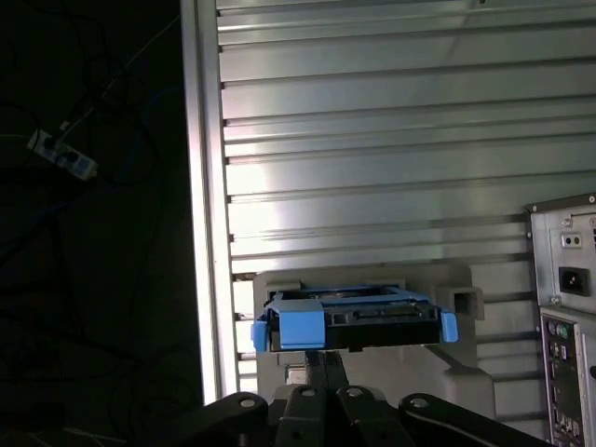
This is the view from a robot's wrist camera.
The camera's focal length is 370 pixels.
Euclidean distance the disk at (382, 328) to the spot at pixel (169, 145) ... 116.3cm
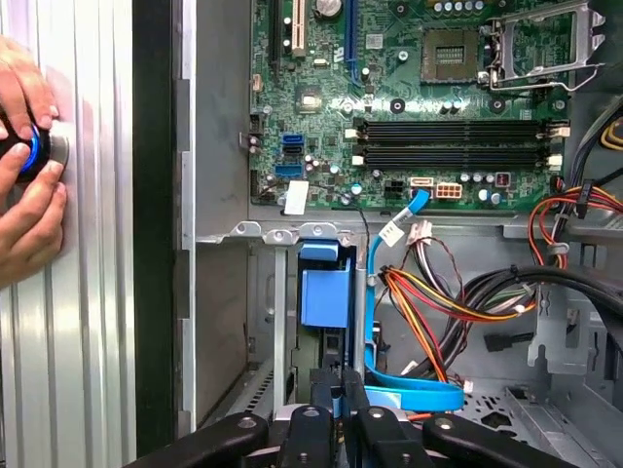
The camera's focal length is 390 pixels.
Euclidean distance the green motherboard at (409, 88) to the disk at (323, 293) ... 20.3cm
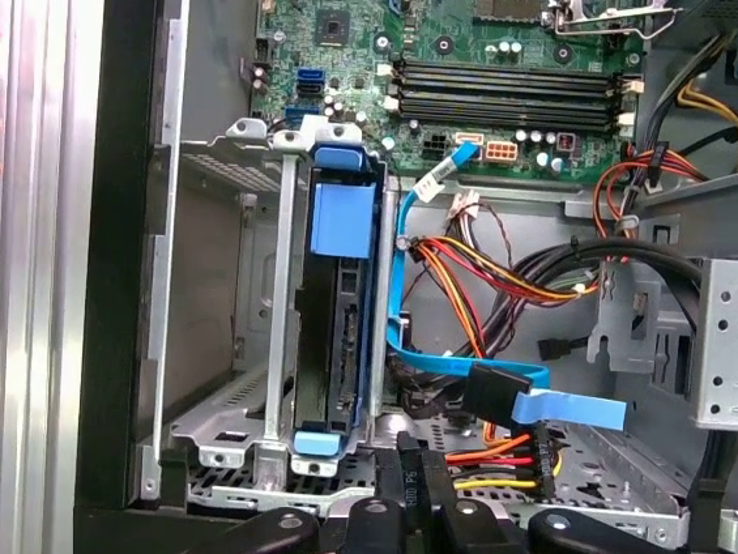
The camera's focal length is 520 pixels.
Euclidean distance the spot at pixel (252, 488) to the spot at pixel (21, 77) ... 34.0cm
